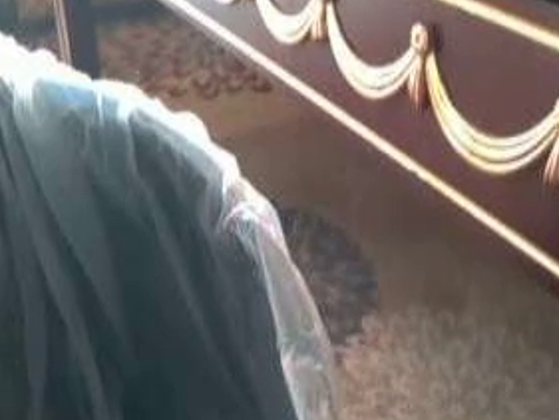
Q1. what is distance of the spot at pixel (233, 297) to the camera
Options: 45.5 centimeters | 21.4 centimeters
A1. 21.4 centimeters

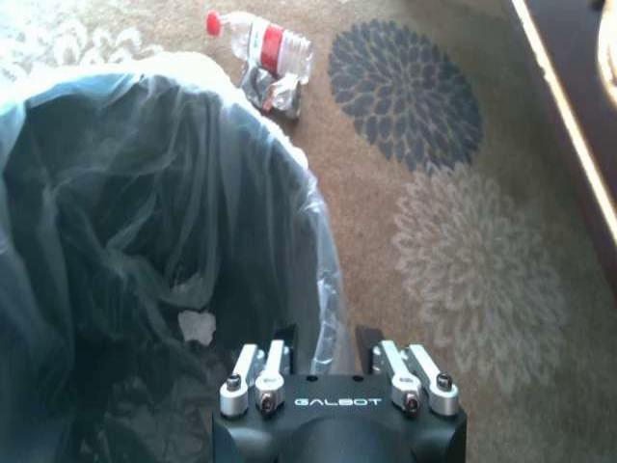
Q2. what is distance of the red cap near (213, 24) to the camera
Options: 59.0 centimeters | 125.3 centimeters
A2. 59.0 centimeters

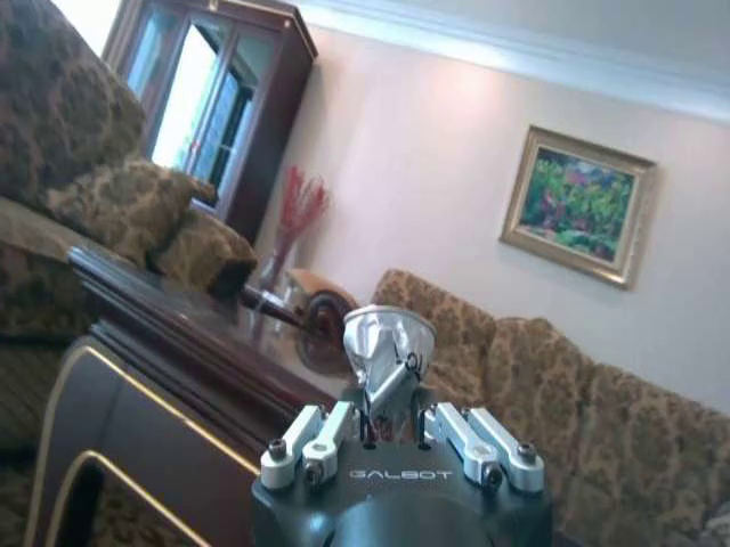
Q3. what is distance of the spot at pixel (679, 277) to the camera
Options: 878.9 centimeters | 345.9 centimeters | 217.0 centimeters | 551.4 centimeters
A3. 217.0 centimeters

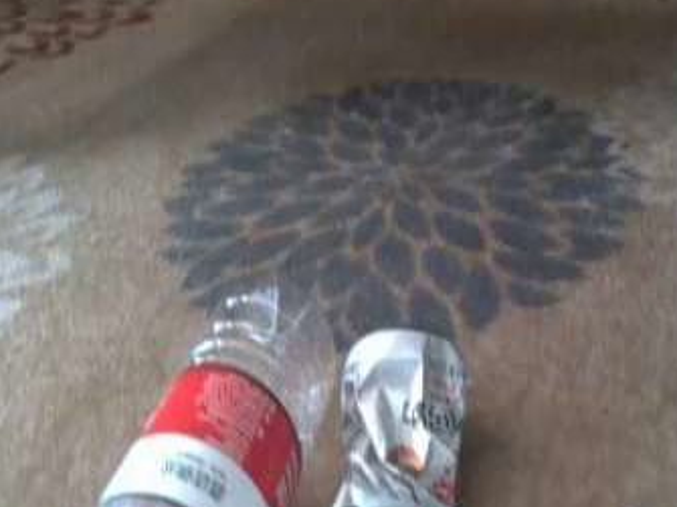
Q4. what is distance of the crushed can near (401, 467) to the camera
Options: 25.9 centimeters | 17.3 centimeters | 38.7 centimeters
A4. 25.9 centimeters

